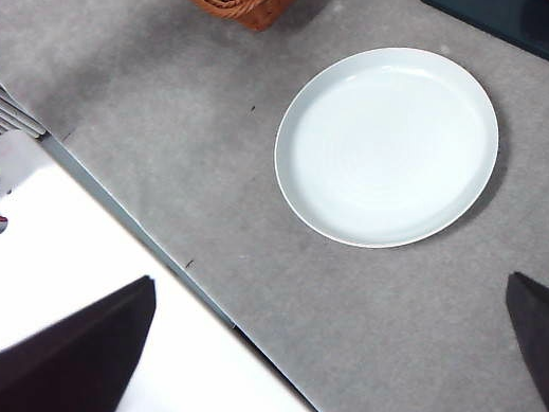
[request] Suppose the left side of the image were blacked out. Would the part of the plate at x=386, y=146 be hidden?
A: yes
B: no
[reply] B: no
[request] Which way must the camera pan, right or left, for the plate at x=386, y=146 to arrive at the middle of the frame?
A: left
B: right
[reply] B: right
